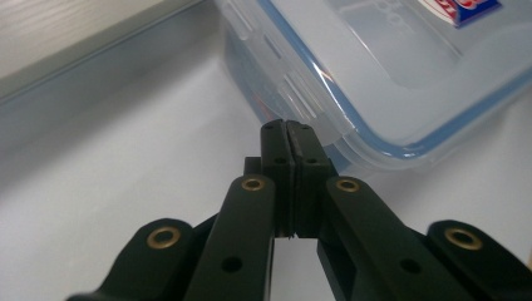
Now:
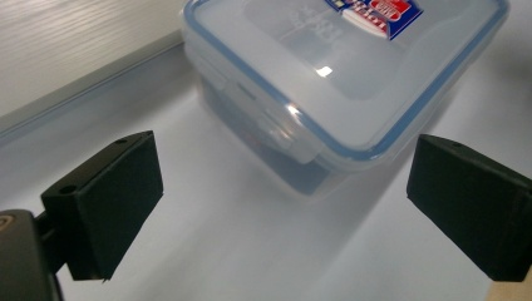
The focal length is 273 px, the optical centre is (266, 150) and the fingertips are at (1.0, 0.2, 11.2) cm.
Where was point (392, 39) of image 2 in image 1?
[458, 28]
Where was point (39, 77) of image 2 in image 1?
out of view
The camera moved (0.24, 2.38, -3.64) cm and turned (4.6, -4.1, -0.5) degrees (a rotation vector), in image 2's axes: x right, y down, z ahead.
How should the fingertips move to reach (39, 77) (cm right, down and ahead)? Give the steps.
Match in image 1: out of view, so can't triangulate
Depth by eye ≈ 16.4 cm
Right of the camera ≈ -13.8 cm
Down from the camera ≈ -4.5 cm
Offset = (right, down, depth) - fingertips = (-13.8, -4.5, 16.4) - (1.0, 0.2, 11.2) = (-14.8, -4.7, 5.2) cm
Between the fingers? no
